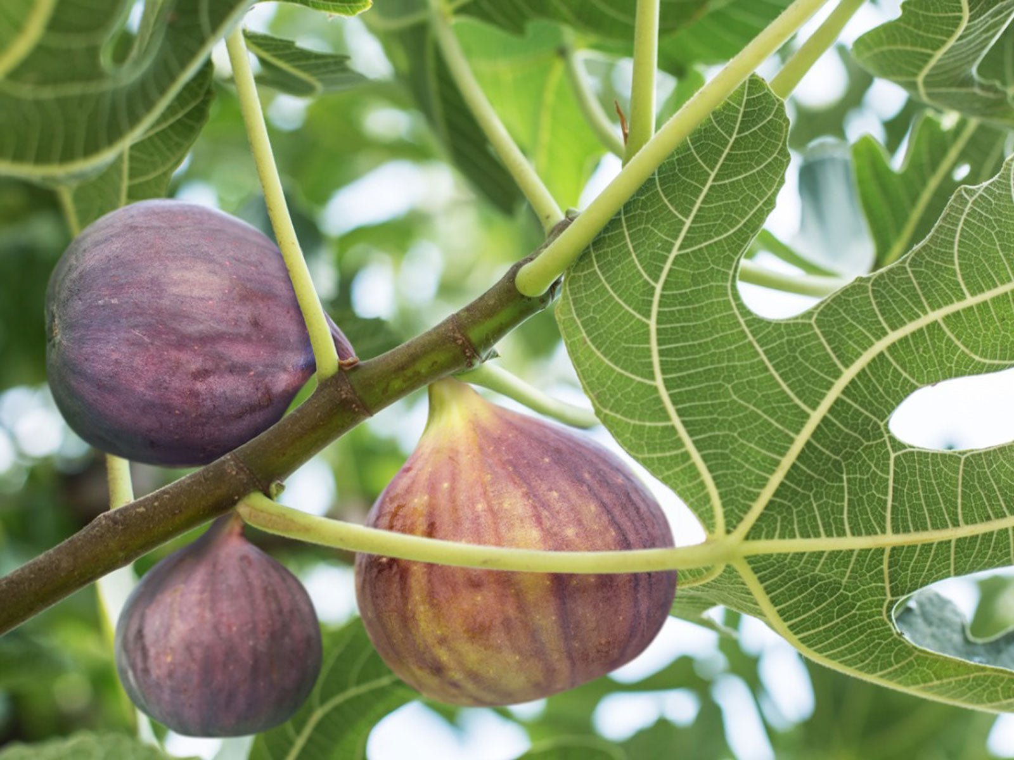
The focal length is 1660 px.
The maximum extent of the fig stem at [468, 552] is roughly 3.0 in.
The breadth of the ripe purple fig at [514, 511] is about 2.0 in.
The camera's distance to the fig stem at [468, 552] comes out to 10.1 in.
The ripe purple fig at [514, 511] is at a depth of 10.5 in.
Straight-line distance, the ripe purple fig at [514, 511] to the fig stem at [468, 552]: 0.6 in.
